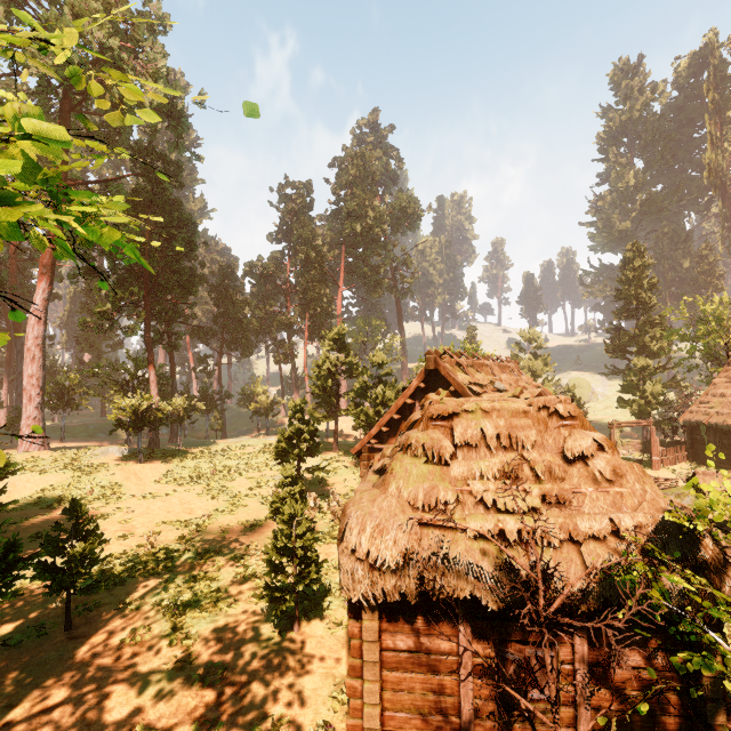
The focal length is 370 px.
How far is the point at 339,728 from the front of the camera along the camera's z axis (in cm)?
749

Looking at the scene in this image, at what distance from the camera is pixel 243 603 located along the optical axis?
469 inches

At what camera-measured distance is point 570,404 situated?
8055 mm

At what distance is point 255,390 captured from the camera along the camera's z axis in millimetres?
50469

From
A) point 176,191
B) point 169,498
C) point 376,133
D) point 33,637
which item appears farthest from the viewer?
point 176,191

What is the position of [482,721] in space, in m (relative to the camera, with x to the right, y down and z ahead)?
(2.15, 6.53, 6.71)

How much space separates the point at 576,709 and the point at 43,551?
12387 millimetres

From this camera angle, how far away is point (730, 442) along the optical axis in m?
26.1

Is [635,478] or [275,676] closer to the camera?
[635,478]

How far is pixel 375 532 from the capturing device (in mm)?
6680

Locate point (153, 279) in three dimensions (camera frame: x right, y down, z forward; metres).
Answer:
(-21.85, -8.89, 37.69)

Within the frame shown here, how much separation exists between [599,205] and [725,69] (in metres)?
26.5

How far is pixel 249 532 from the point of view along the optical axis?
17531mm

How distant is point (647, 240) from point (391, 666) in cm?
9898

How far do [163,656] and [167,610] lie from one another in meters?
1.88

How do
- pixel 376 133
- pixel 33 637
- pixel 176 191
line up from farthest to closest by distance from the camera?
pixel 176 191 → pixel 376 133 → pixel 33 637

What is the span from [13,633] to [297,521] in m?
8.89

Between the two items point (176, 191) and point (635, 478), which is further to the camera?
point (176, 191)

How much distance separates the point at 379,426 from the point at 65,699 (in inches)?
497

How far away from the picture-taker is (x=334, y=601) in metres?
11.8

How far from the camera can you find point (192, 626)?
10820 mm

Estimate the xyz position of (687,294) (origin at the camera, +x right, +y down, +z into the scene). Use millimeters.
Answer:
(57180, -12695, 65000)
